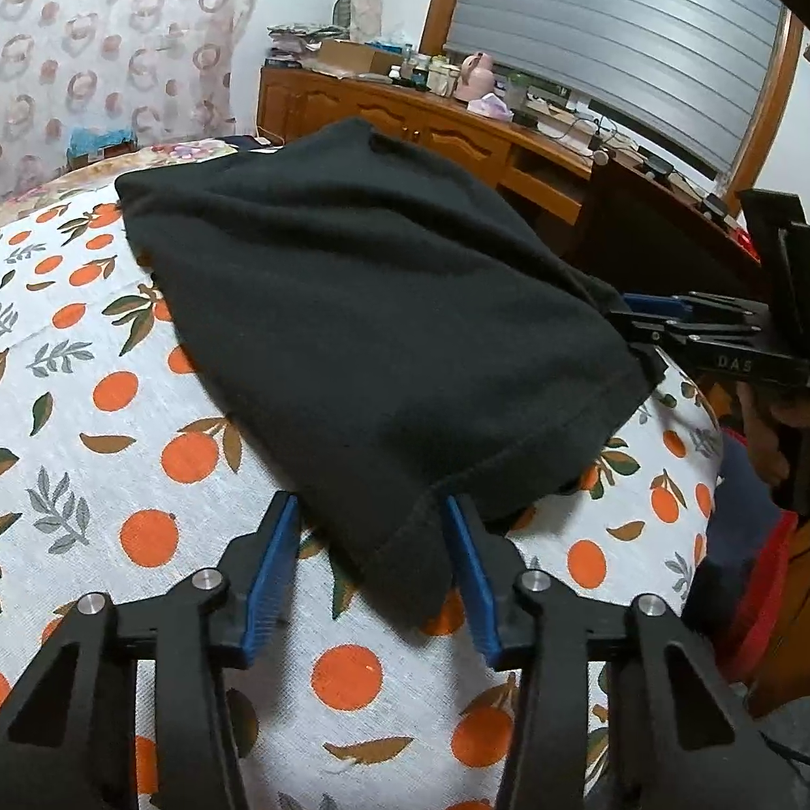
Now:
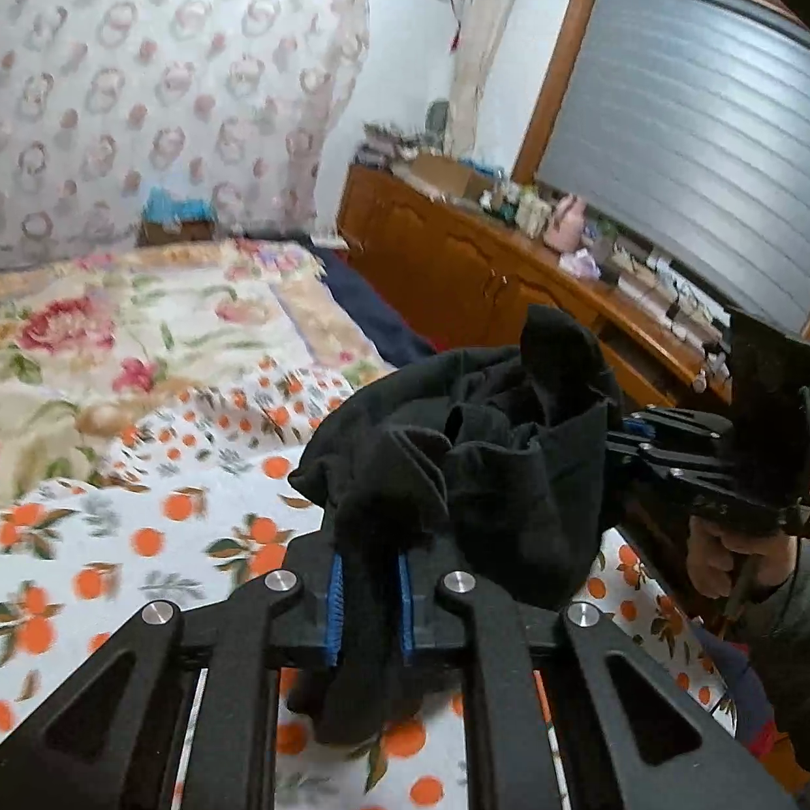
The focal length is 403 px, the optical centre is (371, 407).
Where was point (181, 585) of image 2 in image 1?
[35, 248]
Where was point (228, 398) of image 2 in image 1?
hidden
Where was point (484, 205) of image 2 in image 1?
[393, 76]
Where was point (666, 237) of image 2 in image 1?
[582, 81]
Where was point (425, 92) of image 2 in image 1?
out of view
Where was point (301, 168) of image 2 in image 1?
[213, 80]
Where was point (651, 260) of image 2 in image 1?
[569, 105]
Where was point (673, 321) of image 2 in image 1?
[596, 151]
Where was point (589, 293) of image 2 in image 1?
[499, 127]
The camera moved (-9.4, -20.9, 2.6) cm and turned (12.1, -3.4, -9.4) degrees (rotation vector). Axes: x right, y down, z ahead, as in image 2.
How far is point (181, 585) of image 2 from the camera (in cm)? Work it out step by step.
Same point in image 1: (35, 248)
Lens distortion: too large to triangulate
Estimated depth ≈ 20.3 cm
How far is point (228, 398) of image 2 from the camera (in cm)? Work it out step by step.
Same point in image 1: hidden, so can't triangulate
Estimated depth ≈ 60.9 cm
